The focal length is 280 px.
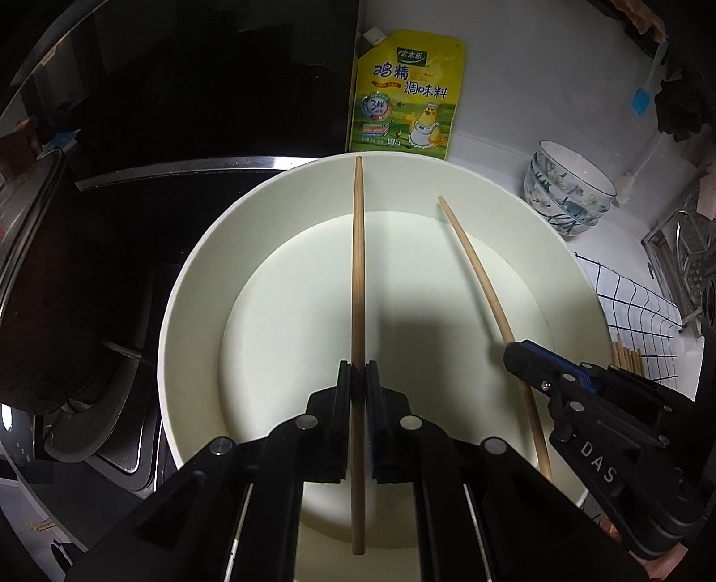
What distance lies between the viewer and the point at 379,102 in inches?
10.09

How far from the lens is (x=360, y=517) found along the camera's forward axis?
10.2cm

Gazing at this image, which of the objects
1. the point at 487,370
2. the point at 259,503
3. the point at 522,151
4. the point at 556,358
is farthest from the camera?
the point at 522,151

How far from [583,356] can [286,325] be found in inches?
9.02

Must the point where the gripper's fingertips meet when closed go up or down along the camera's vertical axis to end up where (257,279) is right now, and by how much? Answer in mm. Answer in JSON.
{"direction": "up", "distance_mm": 50}

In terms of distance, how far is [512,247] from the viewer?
0.214m

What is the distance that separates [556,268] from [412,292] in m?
0.128

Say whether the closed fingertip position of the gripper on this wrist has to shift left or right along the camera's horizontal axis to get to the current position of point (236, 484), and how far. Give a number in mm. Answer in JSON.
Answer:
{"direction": "left", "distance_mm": 34}

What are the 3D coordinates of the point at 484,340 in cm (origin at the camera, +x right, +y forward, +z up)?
(9.7, 19.2, -3.0)

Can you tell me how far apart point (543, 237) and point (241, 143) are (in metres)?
0.330

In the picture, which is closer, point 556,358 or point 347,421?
point 347,421

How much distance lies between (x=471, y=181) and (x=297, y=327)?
177 mm

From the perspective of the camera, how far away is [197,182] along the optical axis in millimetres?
273

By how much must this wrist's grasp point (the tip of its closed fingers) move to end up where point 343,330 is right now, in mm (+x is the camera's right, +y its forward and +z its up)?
(-9, 54, 15)

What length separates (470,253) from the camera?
0.200m

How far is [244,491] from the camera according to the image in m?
0.061

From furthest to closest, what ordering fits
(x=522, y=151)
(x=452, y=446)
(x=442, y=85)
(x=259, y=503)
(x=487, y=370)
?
(x=522, y=151)
(x=442, y=85)
(x=487, y=370)
(x=452, y=446)
(x=259, y=503)

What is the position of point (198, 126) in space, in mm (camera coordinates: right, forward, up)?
(-190, 236, 207)

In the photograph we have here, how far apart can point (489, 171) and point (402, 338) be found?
30.8 cm

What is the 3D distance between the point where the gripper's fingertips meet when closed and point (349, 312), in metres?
0.065

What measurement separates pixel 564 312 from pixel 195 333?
27.2cm

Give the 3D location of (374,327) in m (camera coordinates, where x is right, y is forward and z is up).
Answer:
(0.011, 0.187, -0.019)

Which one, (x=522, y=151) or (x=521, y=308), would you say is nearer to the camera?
(x=521, y=308)

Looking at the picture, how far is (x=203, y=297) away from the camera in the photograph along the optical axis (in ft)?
0.480

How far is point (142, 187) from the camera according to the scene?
0.877ft

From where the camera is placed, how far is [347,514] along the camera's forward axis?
5.07 inches

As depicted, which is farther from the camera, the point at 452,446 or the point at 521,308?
the point at 521,308
